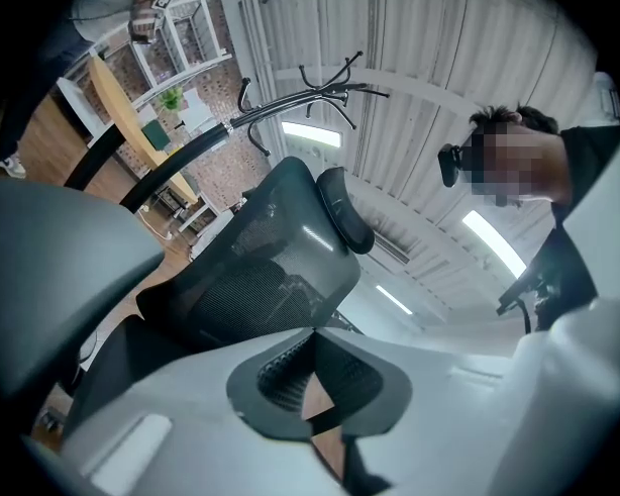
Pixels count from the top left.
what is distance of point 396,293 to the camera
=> 137.2 in.
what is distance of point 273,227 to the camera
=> 13.6 in.
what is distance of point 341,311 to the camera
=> 160.6 in.
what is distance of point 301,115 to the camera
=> 82.0 in.
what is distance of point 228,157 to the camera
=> 95.3 in.
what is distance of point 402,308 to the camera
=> 125.8 in.
